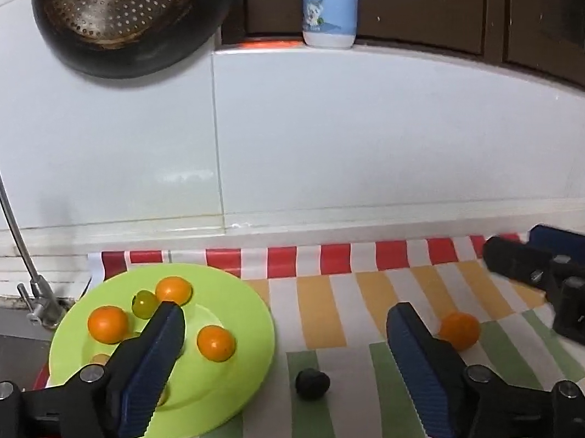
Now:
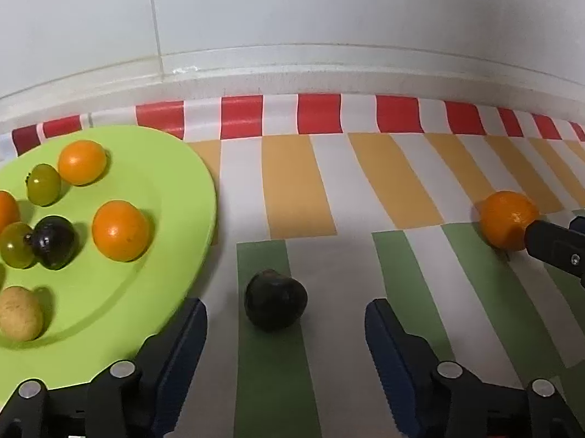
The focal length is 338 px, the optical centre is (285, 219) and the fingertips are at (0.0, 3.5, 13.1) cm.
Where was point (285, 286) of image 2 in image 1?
[318, 376]
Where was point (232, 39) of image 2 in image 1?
[276, 204]
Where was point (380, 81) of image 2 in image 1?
[378, 232]
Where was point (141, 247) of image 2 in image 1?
[230, 353]
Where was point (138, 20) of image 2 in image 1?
[207, 187]
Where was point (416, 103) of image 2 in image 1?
[405, 245]
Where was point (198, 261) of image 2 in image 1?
[268, 363]
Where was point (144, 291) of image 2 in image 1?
[235, 380]
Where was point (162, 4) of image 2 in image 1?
[226, 178]
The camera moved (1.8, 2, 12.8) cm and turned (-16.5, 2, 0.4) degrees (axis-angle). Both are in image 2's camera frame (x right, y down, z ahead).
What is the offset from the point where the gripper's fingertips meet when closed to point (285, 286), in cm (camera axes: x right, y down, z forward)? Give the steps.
Same point in image 1: (318, 376)
Lens distortion: too large to triangulate
Depth by eye ≈ 14.3 cm
Right of the camera = (x - centre x) * depth / focal length = (285 - 285) * 14.3 / 338 = 0.0 cm
Down from the camera = (y - centre y) * depth / focal length = (286 - 219) * 14.3 / 338 = 2.8 cm
From the fingertips = (right, down, depth) - fingertips = (0.0, 2.8, 14.3) - (0.0, 3.5, 13.1) = (0.0, -0.7, 1.2) cm
Between the fingers? maybe
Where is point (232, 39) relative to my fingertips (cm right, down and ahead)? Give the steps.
Same point in image 1: (276, 204)
Lens distortion: too large to triangulate
Depth by eye ≈ 24.8 cm
Right of the camera ≈ -4.4 cm
Down from the camera ≈ -14.9 cm
From the fingertips = (right, down, depth) - fingertips = (-4.4, -14.9, 24.8) - (0.0, 3.5, 13.1) = (-4.4, -18.4, 11.7) cm
Between the fingers? no
